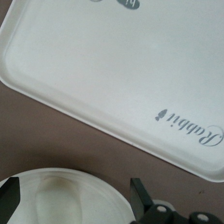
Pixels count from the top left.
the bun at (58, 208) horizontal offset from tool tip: 16 mm left.
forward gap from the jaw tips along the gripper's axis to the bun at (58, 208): 12 mm.
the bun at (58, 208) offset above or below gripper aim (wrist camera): 25 mm down.
